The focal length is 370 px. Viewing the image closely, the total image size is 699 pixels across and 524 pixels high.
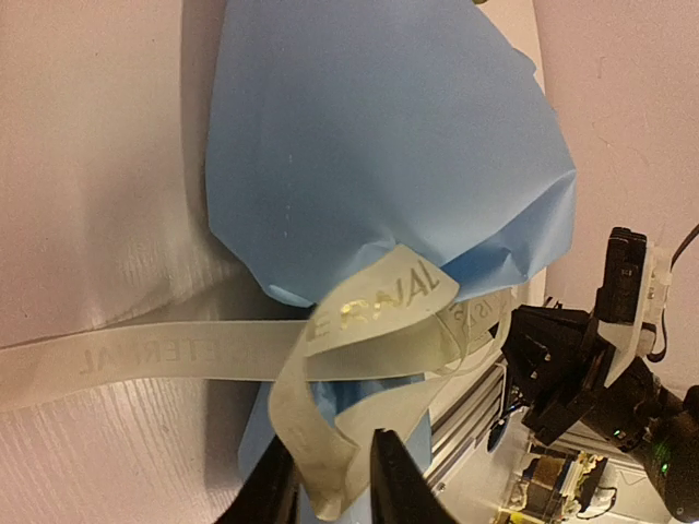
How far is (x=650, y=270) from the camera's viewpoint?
16.1 cm

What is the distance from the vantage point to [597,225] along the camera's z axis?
22.27 inches

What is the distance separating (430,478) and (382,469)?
1.067 feet

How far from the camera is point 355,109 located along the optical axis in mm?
102

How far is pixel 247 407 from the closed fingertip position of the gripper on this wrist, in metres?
0.100

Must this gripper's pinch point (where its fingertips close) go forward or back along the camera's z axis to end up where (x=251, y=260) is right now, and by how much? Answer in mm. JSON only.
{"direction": "forward", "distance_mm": 44}

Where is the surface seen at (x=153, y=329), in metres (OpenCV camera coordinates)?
(-0.077, 0.030, 0.138)

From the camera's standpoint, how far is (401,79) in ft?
0.324

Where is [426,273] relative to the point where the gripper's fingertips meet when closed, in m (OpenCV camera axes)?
(0.026, -0.046, 0.019)

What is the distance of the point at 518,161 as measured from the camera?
104mm

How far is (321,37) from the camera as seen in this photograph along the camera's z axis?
10.0cm

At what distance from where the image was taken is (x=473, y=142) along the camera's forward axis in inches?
4.02

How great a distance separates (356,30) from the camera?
0.320 feet

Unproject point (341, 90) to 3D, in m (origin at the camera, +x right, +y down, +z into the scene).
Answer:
(0.000, -0.048, 0.102)

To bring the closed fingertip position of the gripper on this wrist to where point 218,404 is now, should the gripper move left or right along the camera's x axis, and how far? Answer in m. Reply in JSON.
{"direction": "left", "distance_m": 0.059}

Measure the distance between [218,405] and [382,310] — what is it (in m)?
0.109

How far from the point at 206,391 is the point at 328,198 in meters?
0.111

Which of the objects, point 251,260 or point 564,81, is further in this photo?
point 564,81

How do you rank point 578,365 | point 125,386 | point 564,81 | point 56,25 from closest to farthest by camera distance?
point 56,25, point 125,386, point 578,365, point 564,81

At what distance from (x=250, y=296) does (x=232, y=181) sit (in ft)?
0.207

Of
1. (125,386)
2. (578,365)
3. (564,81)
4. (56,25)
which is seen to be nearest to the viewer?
(56,25)

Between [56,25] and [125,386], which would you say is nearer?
[56,25]

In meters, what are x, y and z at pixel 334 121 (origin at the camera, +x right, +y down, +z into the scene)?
(-0.002, -0.039, 0.104)

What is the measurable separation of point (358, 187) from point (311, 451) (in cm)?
7.2

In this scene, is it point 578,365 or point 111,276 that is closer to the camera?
point 111,276

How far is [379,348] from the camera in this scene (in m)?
0.133

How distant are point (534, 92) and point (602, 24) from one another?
66.5cm
